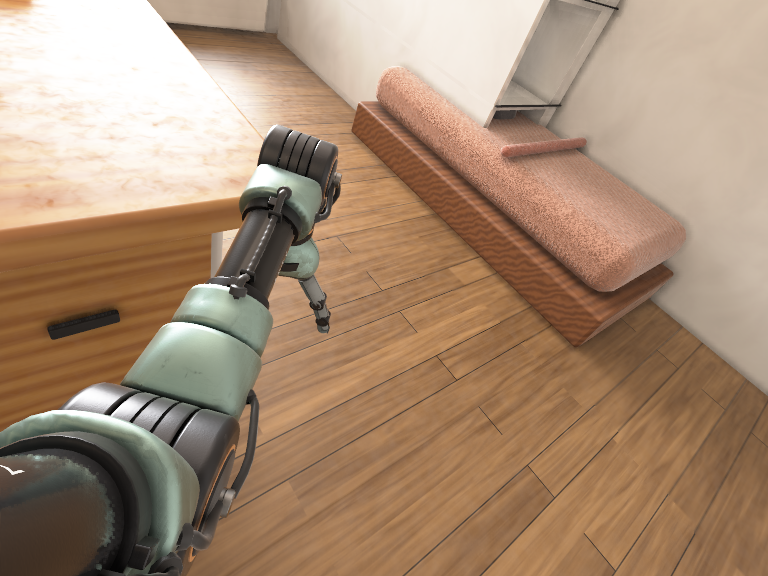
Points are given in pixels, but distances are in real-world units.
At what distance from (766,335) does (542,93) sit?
1.80m

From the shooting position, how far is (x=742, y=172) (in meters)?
2.10

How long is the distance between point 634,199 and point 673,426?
1.17 m

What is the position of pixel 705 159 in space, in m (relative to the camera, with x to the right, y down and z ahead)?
(1.653, -0.661, 2.193)

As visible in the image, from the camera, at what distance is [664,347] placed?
7.479 ft

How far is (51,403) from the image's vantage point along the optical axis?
0.98 meters

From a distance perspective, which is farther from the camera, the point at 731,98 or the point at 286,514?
the point at 731,98

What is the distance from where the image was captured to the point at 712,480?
174.2 centimetres

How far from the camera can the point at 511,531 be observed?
135.3 cm

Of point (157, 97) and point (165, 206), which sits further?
point (157, 97)

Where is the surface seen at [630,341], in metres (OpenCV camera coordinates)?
(1.287, 0.279, 2.227)

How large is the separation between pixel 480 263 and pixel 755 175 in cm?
136.0

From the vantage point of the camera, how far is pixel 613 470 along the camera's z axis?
163.1 cm

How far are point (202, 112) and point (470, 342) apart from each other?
1.38 m

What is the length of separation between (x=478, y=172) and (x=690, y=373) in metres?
1.51

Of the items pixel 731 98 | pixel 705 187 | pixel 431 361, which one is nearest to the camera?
pixel 431 361

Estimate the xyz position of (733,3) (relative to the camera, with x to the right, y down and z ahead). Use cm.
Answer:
(160.9, -131.0, 196.4)

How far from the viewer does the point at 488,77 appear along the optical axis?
227.3 centimetres

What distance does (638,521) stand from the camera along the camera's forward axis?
4.959 feet

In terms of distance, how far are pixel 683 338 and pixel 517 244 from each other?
1153mm

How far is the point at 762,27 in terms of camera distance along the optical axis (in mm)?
1912

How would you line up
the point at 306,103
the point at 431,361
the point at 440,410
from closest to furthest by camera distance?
1. the point at 440,410
2. the point at 431,361
3. the point at 306,103

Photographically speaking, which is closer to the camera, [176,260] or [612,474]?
[176,260]
